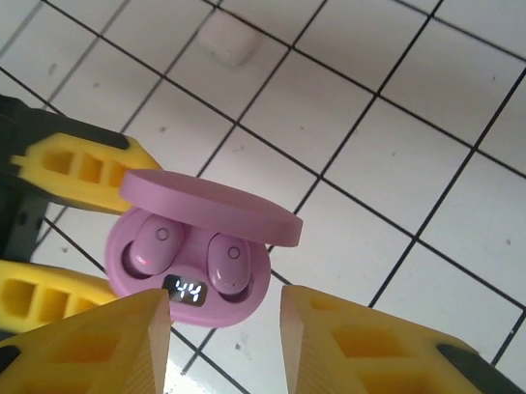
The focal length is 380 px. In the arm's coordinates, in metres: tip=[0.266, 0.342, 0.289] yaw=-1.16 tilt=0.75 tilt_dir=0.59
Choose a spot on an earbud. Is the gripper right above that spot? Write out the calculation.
Earbud: pixel (228, 251)
Going straight down, the gripper lands at: (244, 296)
Error right in the image ≈ -0.004 m
Error up in the image ≈ 0.016 m
Image right, in the arm's axes = (cos(yaw), sin(yaw)) = (cos(-1.16), sin(-1.16)) = (0.399, -0.917)
Image up, in the arm's axes = (-sin(yaw), cos(yaw)) = (0.917, 0.399)
Move = error right · image right + error up · image up = -0.004 · (0.399, -0.917) + 0.016 · (0.917, 0.399) = (0.013, 0.010) m
Goal = tip + move = (0.266, 0.342) + (0.013, 0.010) = (0.279, 0.352) m
Length of the move = √(0.013² + 0.010²) = 0.016 m
Lined up (within 0.02 m)? 0.016 < 0.02, so yes
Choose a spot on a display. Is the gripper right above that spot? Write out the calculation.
Display: pixel (188, 292)
Going straight down, the gripper lands at: (244, 296)
Error right in the image ≈ -0.018 m
Error up in the image ≈ 0.003 m
Image right, in the arm's axes = (cos(yaw), sin(yaw)) = (cos(-1.16), sin(-1.16)) = (0.399, -0.917)
Image up, in the arm's axes = (-sin(yaw), cos(yaw)) = (0.917, 0.399)
Move = error right · image right + error up · image up = -0.018 · (0.399, -0.917) + 0.003 · (0.917, 0.399) = (-0.004, 0.018) m
Goal = tip + move = (0.266, 0.342) + (-0.004, 0.018) = (0.262, 0.360) m
Length of the move = √((-0.004)² + 0.018²) = 0.018 m
Lined up (within 0.02 m)? 0.018 < 0.02, so yes
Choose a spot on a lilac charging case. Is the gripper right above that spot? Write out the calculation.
Lilac charging case: pixel (209, 208)
Going straight down, the gripper lands at: (244, 296)
Error right in the image ≈ -0.005 m
Error up in the image ≈ 0.026 m
Image right, in the arm's axes = (cos(yaw), sin(yaw)) = (cos(-1.16), sin(-1.16)) = (0.399, -0.917)
Image up, in the arm's axes = (-sin(yaw), cos(yaw)) = (0.917, 0.399)
Move = error right · image right + error up · image up = -0.005 · (0.399, -0.917) + 0.026 · (0.917, 0.399) = (0.022, 0.015) m
Goal = tip + move = (0.266, 0.342) + (0.022, 0.015) = (0.288, 0.357) m
Length of the move = √(0.022² + 0.015²) = 0.027 m
Lined up (within 0.02 m)? 0.027 ≥ 0.02, so no
